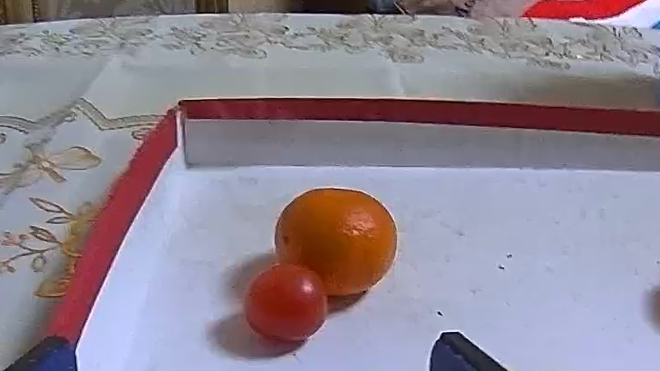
Which direction, right or left, gets the red tomato at x=284, y=298 over to the red shallow box at x=545, y=229? Right
with the red tomato at x=284, y=298 as reference, is the red shallow box at x=545, y=229 up or down in the image Up
Would the red tomato at x=284, y=298 turn out too wide for fingers spreading to 1.2 centimetres? Reply YES or NO. YES
